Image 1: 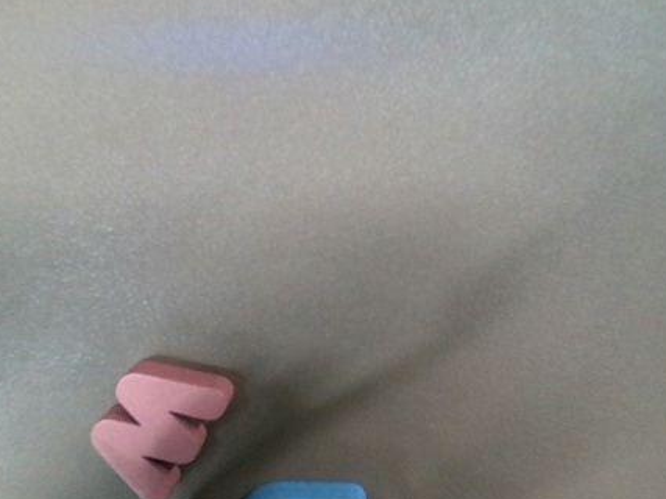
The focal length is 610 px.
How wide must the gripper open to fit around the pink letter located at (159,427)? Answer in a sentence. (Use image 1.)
The span of the pink letter located at (159,427) from edge to edge is 2.3 cm.
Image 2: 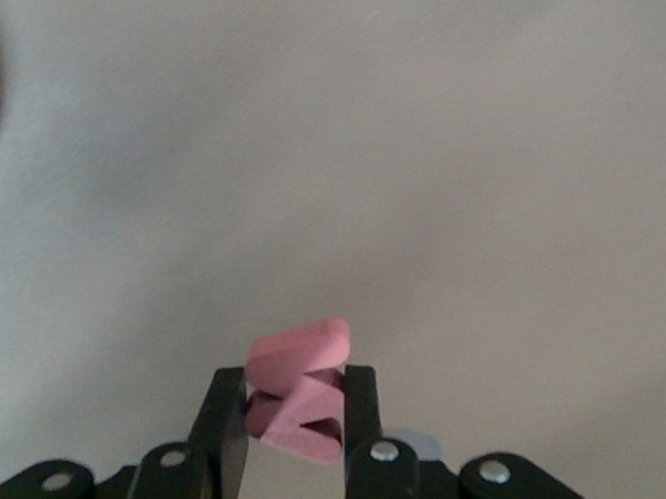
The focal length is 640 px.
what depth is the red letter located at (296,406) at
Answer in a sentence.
The red letter located at (296,406) lies at roughly 14.9 cm from the camera.
